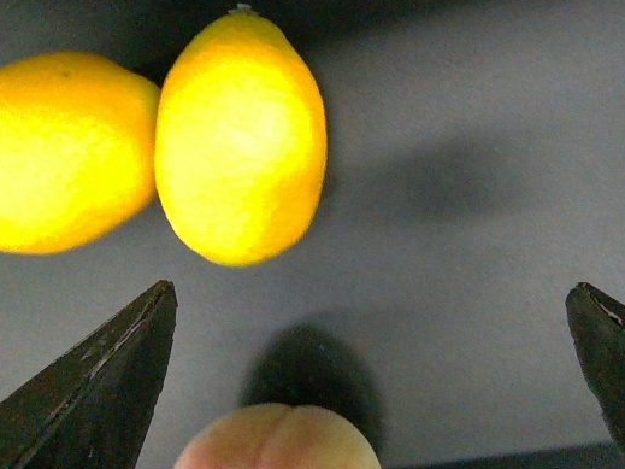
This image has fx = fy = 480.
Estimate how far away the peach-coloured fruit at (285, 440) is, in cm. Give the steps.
Physical size ≈ 6.3 cm
Edges: (192, 440), (366, 440)
Size in the image = 366 - 192 = 174 px
Depth = focal length · physical size / size in the image = 480 · 6.3 / 174 = 17.4 cm
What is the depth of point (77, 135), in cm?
14.2
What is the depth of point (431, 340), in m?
0.189
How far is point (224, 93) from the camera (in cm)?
13.5
